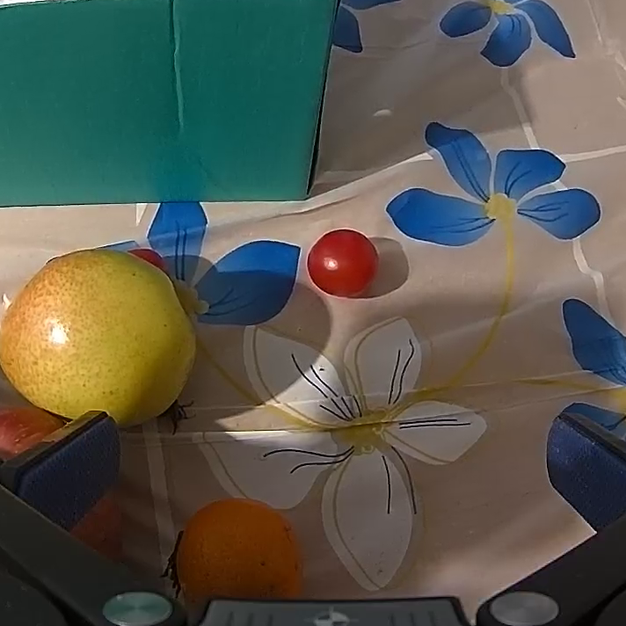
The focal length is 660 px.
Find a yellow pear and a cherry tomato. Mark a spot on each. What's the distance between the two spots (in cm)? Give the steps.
Yellow pear: pixel (96, 333), depth ≈ 17.9 cm
Cherry tomato: pixel (340, 258), depth ≈ 24.8 cm
Offset across the image ≈ 7.4 cm
Depth offset = 24.8 - 17.9 = 6.9 cm
Total distance = √(offset across the image² + depth offset²) = √(7.4² + 6.9²) = 10.1 cm
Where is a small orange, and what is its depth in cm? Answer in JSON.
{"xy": [237, 547], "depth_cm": 17.5}
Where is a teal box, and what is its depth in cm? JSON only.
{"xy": [82, 3], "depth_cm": 18.1}
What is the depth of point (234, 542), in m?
0.176
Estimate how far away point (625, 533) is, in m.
0.068
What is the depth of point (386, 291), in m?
0.264
